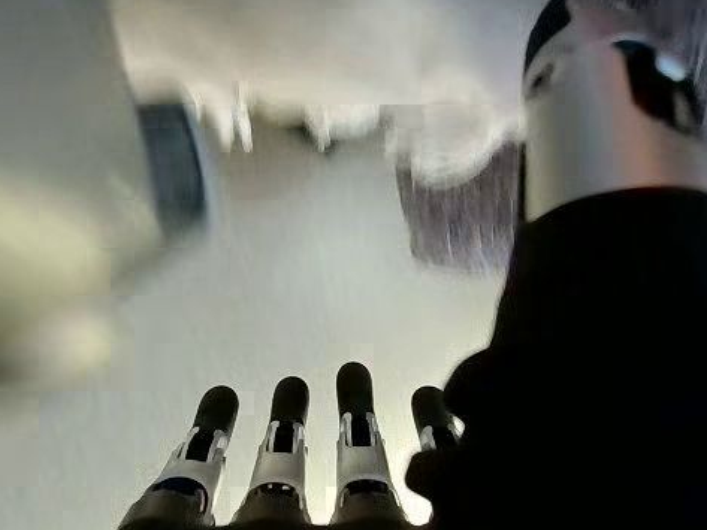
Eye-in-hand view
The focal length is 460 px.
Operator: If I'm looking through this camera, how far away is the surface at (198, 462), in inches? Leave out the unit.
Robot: 4.1
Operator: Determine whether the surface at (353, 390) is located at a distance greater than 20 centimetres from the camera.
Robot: no
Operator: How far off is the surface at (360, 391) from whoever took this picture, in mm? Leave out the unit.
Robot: 129
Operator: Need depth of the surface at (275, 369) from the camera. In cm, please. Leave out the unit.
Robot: 49.5
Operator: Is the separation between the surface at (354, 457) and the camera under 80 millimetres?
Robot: no
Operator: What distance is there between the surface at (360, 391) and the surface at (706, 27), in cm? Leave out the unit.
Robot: 15.2
